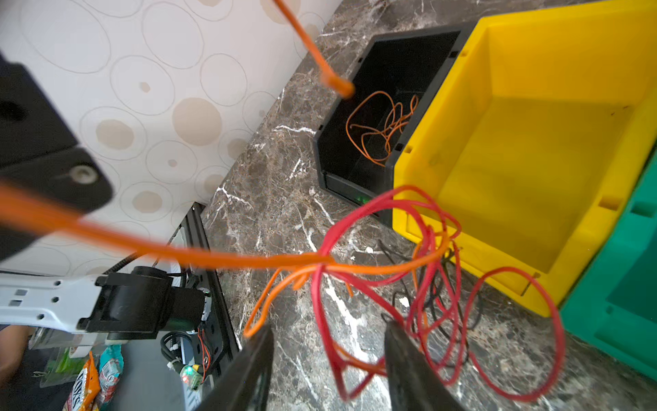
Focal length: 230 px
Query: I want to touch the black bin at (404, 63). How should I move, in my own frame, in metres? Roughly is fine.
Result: 0.09 m right; 0.10 m up; 0.25 m forward
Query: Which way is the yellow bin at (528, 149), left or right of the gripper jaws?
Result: right
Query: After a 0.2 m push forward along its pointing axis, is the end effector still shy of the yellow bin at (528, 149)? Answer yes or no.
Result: no
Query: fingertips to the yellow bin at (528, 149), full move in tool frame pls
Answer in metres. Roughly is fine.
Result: 0.18 m right; 0.04 m up; 0.14 m forward
